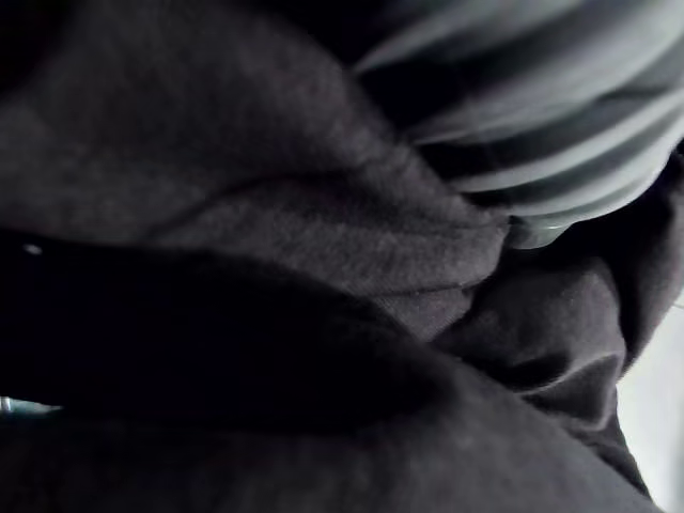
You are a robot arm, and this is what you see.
Question: Tell me the distance from the camera to the spot at <420, 47>. (in centimeters) Number only.
Answer: 7.3

Question: does the spot at <173, 42> sit further than 10 centimeters away from the lens
Write 1 for yes and 0 for no.
Answer: 0

Question: Between the spot at <395, 39> and the spot at <420, 47>, what's the distance, in centimeters? Number only.
Answer: 0.6

Question: Say the depth of the spot at <197, 68>. (in centimeters) Number only.
Answer: 6.6

Question: At what distance from the camera does the spot at <243, 52> appear, in centimeters? Number only.
Answer: 6.9

